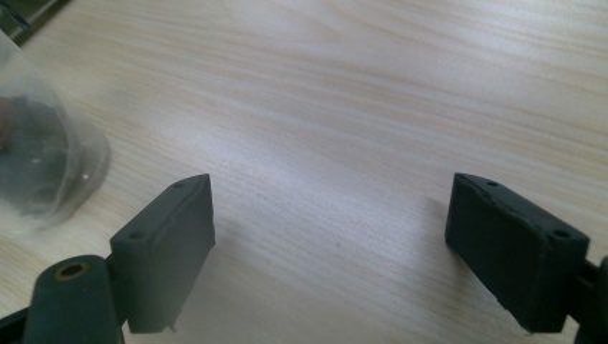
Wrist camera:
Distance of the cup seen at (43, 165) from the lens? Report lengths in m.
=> Maybe 0.109 meters.
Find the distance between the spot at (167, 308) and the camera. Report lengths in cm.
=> The depth is 6.6 centimeters.
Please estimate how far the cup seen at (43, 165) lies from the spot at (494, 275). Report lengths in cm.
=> I get 14.5 centimeters.
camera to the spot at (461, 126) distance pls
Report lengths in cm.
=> That's 12.7 centimeters.
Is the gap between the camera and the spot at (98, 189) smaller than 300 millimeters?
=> yes
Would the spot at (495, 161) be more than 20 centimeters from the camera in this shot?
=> no
